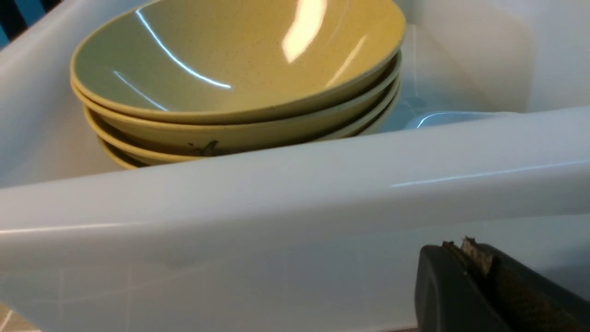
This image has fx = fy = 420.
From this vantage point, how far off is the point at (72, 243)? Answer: 12 cm.
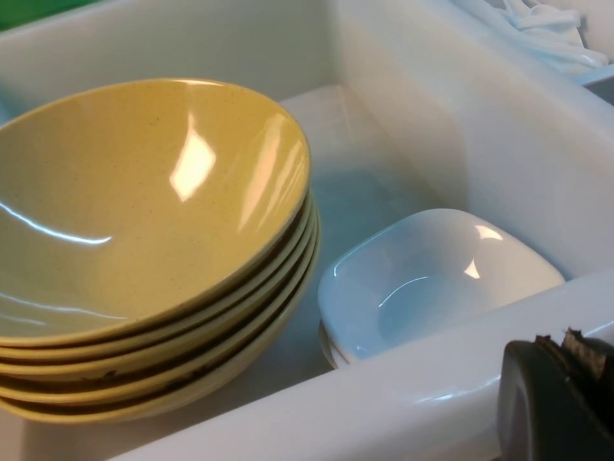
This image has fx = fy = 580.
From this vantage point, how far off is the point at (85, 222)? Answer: 40 cm.
